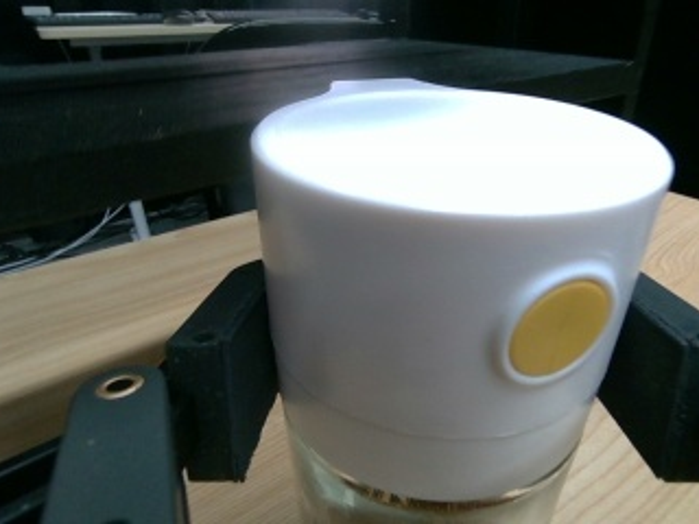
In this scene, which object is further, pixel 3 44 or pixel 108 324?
pixel 3 44

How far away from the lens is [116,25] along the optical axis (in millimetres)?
1210

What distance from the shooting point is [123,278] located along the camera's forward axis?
0.25 meters

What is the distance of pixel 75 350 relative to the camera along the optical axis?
203 millimetres

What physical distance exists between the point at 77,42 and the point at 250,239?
3.502 ft

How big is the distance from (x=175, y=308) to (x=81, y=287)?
56mm

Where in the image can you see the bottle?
(433, 317)

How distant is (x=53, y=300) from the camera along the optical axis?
0.777 ft

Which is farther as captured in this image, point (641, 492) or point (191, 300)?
point (191, 300)

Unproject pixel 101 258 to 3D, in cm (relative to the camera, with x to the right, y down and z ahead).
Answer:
(-13.8, -0.2, 27.4)

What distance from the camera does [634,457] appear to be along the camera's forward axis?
15.0 cm

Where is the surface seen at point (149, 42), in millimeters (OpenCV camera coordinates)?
(-466, -515, 1142)

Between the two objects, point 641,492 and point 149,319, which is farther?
point 149,319

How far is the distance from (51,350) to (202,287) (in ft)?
0.23

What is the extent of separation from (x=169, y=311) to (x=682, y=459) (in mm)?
208

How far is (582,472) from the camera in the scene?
0.14m

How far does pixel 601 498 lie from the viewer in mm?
137

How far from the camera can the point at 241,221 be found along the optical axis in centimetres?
31.6
